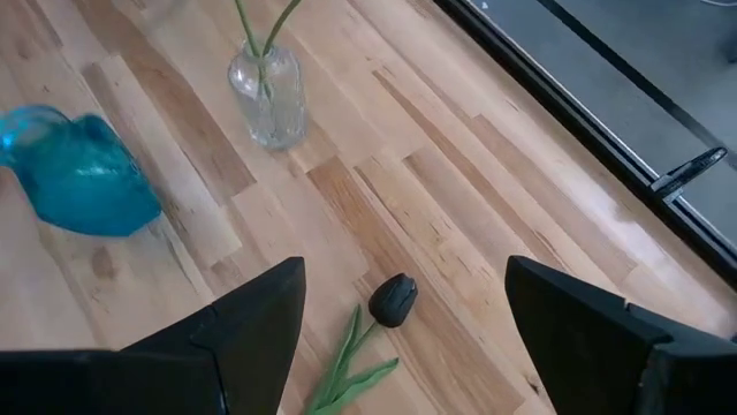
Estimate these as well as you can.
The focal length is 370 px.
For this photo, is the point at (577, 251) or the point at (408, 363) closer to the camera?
the point at (408, 363)
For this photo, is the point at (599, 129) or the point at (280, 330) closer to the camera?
the point at (280, 330)
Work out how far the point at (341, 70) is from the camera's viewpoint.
43.8 cm
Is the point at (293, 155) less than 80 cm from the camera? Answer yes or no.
yes
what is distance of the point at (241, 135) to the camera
39.5 cm
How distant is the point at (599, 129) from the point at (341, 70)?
30.2 cm
